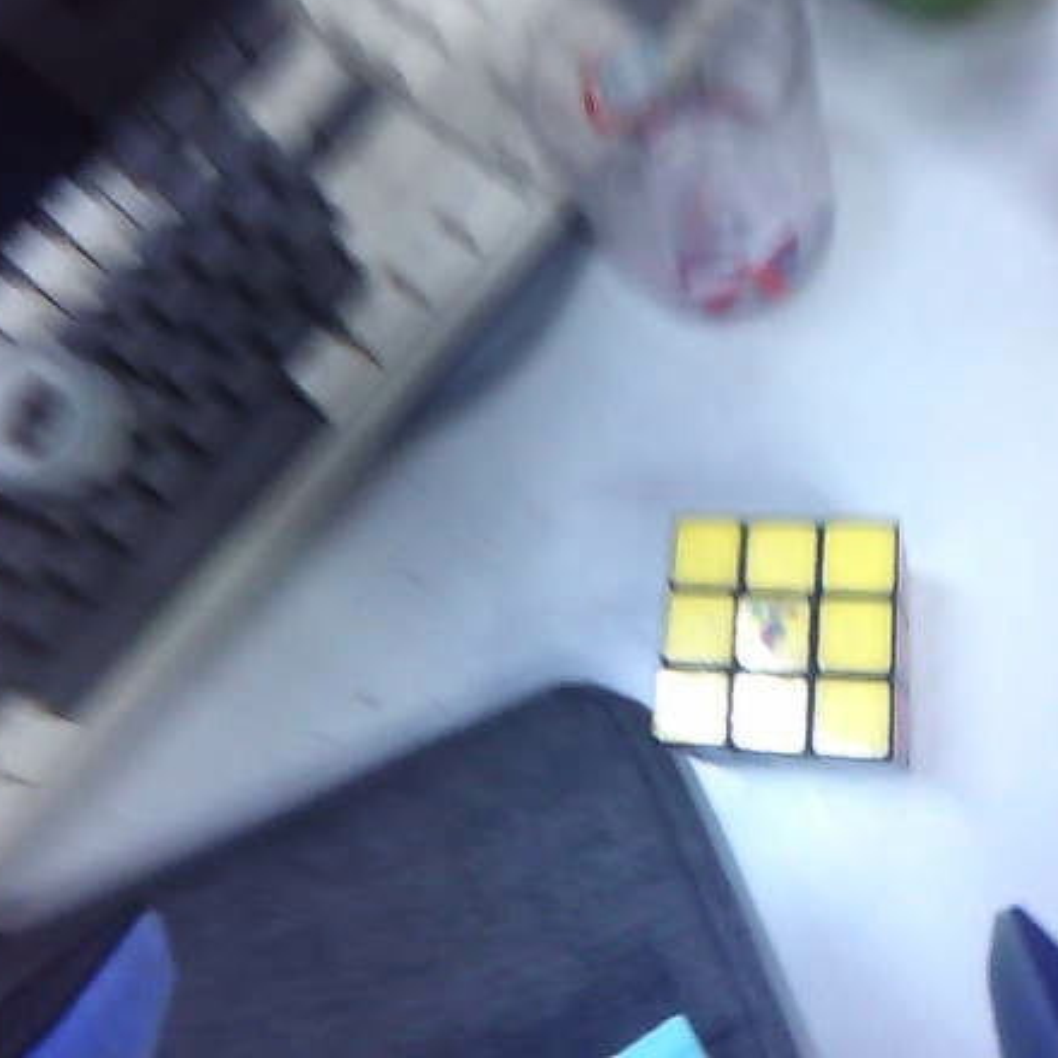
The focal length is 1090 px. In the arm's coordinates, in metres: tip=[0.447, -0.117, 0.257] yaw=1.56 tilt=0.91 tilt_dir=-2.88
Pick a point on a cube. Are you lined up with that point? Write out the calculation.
Cube: at (777, 669)
Spot straight below the gripper: (902, 910)
Gap right in the image ≈ -0.019 m
Gap up in the image ≈ 0.054 m
Image right, in the arm's axes = (cos(yaw), sin(yaw)) = (cos(1.56), sin(1.56)) = (0.011, 1.000)
Image up, in the arm's axes = (-sin(yaw), cos(yaw)) = (-1.000, 0.011)
Move = gap right * image right + gap up * image up = -0.019 * (0.011, 1.000) + 0.054 * (-1.000, 0.011) = (-0.054, -0.018) m
New position = tip + move = (0.447, -0.117) + (-0.054, -0.018) = (0.393, -0.135) m
Length of the move = sqrt((-0.054)^2 + (-0.018)^2) = 0.057 m
Lined up (within 0.02 m)? 0.057 >= 0.02, so no
